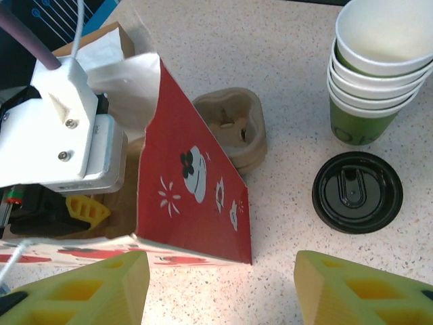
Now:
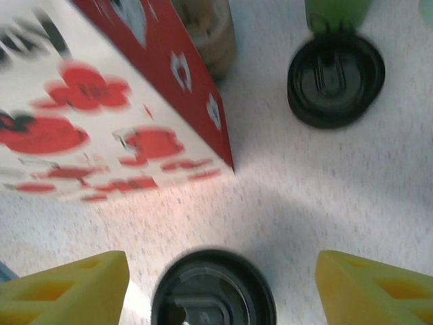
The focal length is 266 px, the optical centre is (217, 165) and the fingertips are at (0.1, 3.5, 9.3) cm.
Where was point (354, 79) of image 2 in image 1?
[374, 192]
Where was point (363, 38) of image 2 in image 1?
[383, 161]
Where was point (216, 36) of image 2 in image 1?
[252, 147]
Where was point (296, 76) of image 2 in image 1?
[321, 185]
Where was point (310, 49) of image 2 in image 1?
[334, 164]
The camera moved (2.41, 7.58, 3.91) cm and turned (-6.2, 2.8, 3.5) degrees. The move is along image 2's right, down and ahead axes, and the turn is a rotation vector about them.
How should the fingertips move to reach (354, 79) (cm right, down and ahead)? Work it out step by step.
In image 1: (374, 192)
Lens distortion: small
With the camera's turn undone = (374, 192) rotated by (6.2, -2.8, -3.5) degrees = (357, 154)
Parallax in y = 154 − 79 = 75 px
Pixels from centre = 154 − 165 = -11 px
Depth = (focal length × move down − pixels from centre × move ahead) / parallax = (266 × 7.58 − (-11) × 3.91) / 75 = (2016.28 − (-43.01)) / 75 = 2059.29 / 75 = 27.5 cm
Right of the camera ≈ 14.4 cm
Down from the camera ≈ -9.0 cm
Offset = (right, down, depth) − fingertips = (14.4, -9.0, 27.5) − (0.1, 3.5, 9.3) = (14.3, -12.5, 18.2) cm
Is that point where the fingertips would close? no
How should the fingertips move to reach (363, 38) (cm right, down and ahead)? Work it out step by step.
In image 1: (383, 161)
Lens distortion: small
With the camera's turn undone = (383, 161) rotated by (6.2, -2.8, -3.5) degrees = (366, 123)
Parallax in y = 123 − 38 = 85 px
Pixels from centre = 123 − 165 = -42 px
Depth = (focal length × move down − pixels from centre × move ahead) / parallax = (266 × 7.58 − (-42) × 3.91) / 85 = (2016.28 − (-164.22)) / 85 = 2180.5 / 85 = 25.7 cm
Right of the camera ≈ 14.4 cm
Down from the camera ≈ -12.3 cm
Offset = (right, down, depth) − fingertips = (14.4, -12.3, 25.7) − (0.1, 3.5, 9.3) = (14.3, -15.8, 16.4) cm
Is that point where the fingertips would close? no
